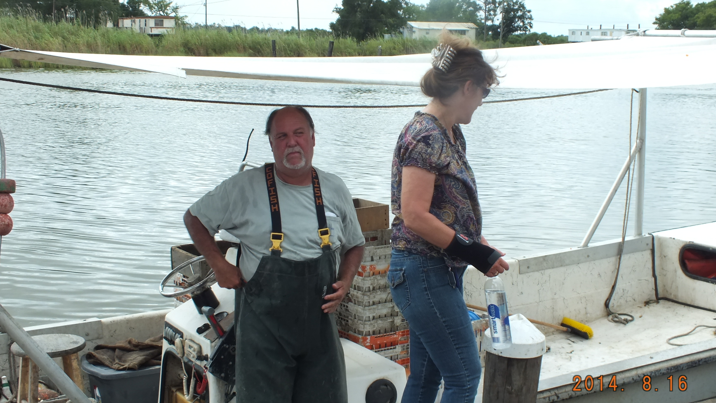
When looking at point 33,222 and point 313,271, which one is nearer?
point 313,271

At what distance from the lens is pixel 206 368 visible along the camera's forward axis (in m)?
2.65

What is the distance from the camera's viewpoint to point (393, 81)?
2.85m

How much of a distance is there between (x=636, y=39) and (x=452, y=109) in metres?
2.45

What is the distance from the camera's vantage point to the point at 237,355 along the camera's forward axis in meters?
2.30

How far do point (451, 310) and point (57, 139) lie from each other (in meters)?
13.6

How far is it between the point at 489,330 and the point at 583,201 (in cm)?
1006

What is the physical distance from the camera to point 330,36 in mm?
24431

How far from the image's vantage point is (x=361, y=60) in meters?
3.67

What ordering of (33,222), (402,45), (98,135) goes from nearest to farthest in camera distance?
(33,222)
(98,135)
(402,45)

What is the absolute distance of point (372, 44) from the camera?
2551cm

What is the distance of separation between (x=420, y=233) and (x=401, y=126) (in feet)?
50.1

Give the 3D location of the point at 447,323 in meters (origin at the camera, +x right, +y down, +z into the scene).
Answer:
(0.30, 0.40, 2.25)

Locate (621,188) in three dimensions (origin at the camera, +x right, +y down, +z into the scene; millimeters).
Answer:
(5282, -252, 13673)

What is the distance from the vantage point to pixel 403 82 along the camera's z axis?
9.40 feet

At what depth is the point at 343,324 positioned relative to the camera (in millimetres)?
3288

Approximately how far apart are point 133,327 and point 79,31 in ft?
43.0

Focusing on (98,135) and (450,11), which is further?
(450,11)

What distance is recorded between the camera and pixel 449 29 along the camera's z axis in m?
2.55

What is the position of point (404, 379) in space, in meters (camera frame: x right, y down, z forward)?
(0.20, 0.77, 2.97)

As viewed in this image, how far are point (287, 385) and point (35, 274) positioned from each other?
628 cm

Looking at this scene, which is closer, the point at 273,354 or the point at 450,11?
the point at 273,354

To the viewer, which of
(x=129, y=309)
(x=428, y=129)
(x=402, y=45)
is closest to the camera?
(x=428, y=129)
